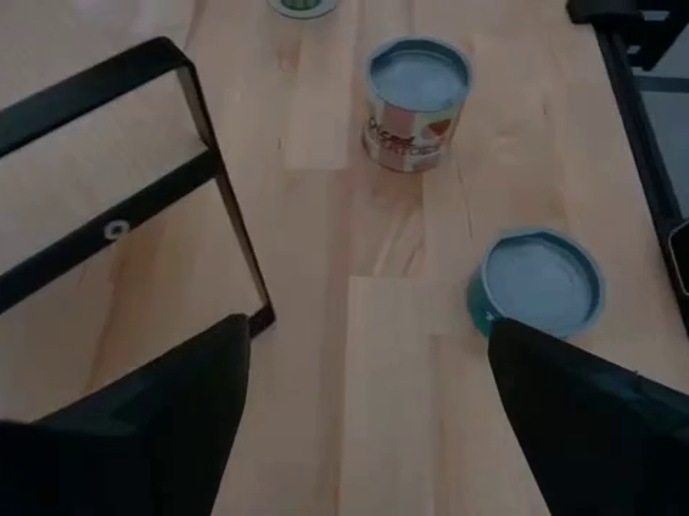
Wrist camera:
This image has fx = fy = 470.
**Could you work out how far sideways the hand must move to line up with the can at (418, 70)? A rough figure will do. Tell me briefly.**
Estimate: 39 mm right.

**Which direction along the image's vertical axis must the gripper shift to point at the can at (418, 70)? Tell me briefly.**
Up, in the camera frame.

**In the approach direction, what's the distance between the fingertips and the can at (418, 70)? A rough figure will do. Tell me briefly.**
211 mm forward.

